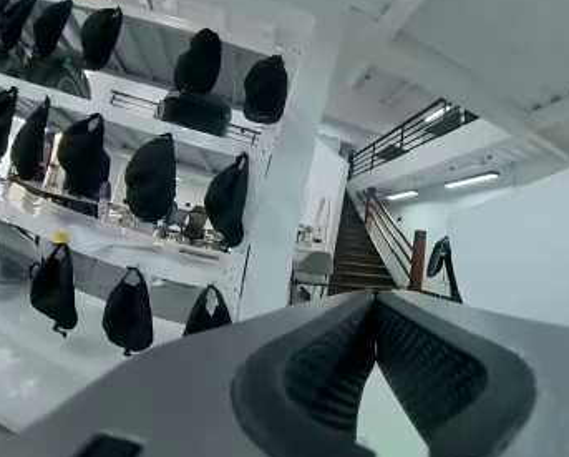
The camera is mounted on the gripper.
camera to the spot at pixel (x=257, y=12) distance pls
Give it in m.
1.401
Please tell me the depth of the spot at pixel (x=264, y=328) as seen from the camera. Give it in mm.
92
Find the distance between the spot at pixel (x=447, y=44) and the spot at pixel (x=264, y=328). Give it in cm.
227.6
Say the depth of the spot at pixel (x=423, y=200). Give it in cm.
480.2
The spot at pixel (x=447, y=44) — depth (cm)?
132.4
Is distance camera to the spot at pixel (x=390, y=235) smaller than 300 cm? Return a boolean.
False
